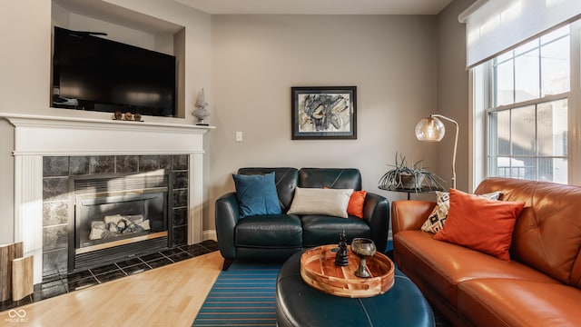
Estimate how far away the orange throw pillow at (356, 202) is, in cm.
268.9
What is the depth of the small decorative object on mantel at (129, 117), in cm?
262.7
